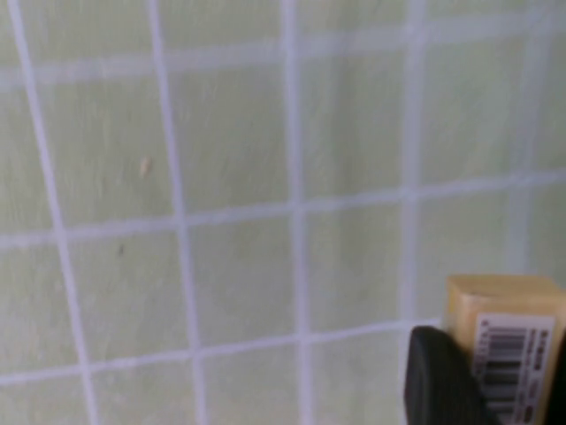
Query: What distance separates the spot at pixel (504, 328) from the camera (centimeters)?
Result: about 10.2 centimeters
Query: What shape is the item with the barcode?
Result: It is a rectangular block.
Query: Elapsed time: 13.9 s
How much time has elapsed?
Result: 13.9 seconds have elapsed.
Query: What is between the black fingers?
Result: a tan block with a barcode label
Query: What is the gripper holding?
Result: It is holding a tan, box-shaped object with a white barcode label.
